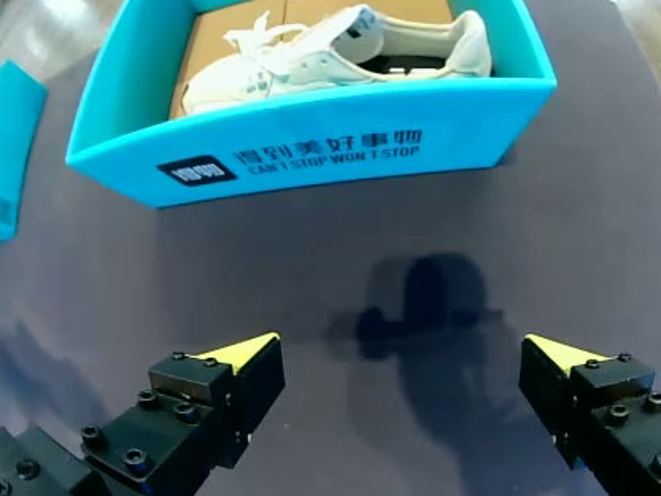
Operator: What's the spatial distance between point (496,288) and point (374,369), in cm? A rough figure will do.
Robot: roughly 13 centimetres
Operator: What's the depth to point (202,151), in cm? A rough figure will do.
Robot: roughly 22 centimetres
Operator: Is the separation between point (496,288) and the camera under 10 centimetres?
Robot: no
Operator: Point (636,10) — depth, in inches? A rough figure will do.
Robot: roughly 40 inches
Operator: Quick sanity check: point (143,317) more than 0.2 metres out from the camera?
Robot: yes
